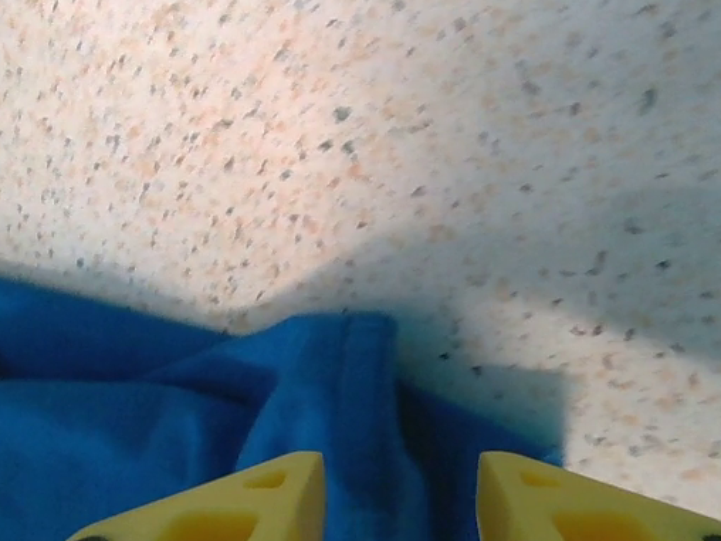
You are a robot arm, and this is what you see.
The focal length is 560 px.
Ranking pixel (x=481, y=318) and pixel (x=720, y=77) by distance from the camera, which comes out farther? pixel (x=481, y=318)
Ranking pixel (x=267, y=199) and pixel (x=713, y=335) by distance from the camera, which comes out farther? pixel (x=267, y=199)
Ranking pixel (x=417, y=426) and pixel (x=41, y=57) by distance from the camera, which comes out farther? pixel (x=41, y=57)
